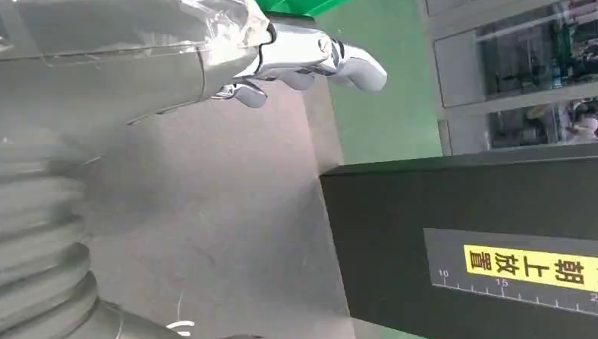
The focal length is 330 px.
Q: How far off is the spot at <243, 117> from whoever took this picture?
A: approximately 23.3 cm
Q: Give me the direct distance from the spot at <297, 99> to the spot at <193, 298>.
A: approximately 17.0 cm
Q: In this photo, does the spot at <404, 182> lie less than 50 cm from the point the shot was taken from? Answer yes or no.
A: yes
